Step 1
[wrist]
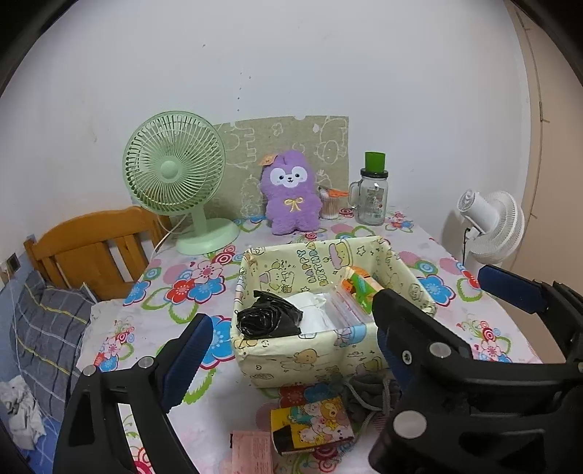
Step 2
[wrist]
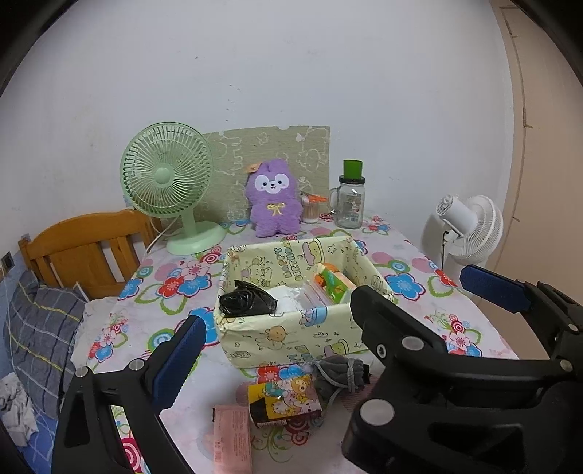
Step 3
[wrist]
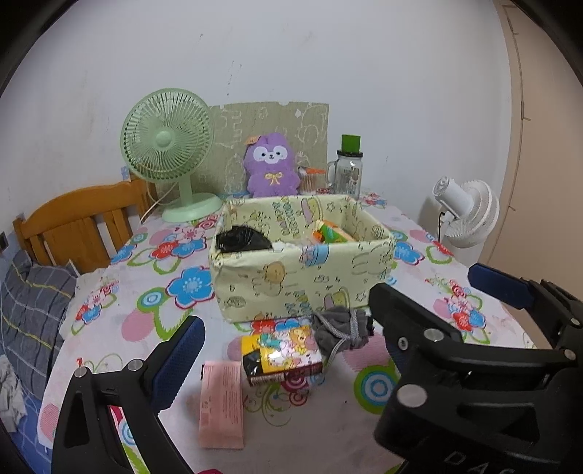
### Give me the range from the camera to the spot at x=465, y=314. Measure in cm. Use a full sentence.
The distance between the lens and the spot at x=465, y=314 is 24.8 centimeters.

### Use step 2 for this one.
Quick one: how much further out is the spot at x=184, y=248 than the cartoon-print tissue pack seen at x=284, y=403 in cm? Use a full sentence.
The camera's distance to the spot at x=184, y=248 is greater than its distance to the cartoon-print tissue pack seen at x=284, y=403 by 32.2 centimeters.

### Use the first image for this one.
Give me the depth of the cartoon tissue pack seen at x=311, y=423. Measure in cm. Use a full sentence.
The range from the camera to the cartoon tissue pack seen at x=311, y=423 is 16.8 centimeters.

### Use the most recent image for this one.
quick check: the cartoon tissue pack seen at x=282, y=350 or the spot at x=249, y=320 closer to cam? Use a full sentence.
Between the cartoon tissue pack seen at x=282, y=350 and the spot at x=249, y=320, the one more in the foreground is the cartoon tissue pack seen at x=282, y=350.

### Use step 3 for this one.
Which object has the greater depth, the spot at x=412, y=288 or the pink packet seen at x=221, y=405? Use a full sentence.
Comparing the spot at x=412, y=288 with the pink packet seen at x=221, y=405, the object at greater depth is the spot at x=412, y=288.

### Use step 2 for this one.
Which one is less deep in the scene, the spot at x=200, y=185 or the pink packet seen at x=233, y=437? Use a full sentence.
Of the pink packet seen at x=233, y=437 and the spot at x=200, y=185, the one nearer the lens is the pink packet seen at x=233, y=437.

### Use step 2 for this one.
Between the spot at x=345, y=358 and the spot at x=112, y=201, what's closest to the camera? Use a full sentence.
In the comparison between the spot at x=345, y=358 and the spot at x=112, y=201, the closer to the camera is the spot at x=345, y=358.

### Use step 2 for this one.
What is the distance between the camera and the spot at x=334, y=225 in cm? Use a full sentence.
From where the picture was taken, the spot at x=334, y=225 is about 63.0 centimeters away.

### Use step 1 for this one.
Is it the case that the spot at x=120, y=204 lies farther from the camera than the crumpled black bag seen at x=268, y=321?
yes

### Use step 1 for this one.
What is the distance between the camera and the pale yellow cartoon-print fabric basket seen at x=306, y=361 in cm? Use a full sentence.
The distance from the camera to the pale yellow cartoon-print fabric basket seen at x=306, y=361 comes out to 18.1 centimeters.

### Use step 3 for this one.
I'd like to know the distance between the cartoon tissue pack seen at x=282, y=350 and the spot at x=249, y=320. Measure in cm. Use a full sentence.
The cartoon tissue pack seen at x=282, y=350 and the spot at x=249, y=320 are 6.8 centimeters apart.

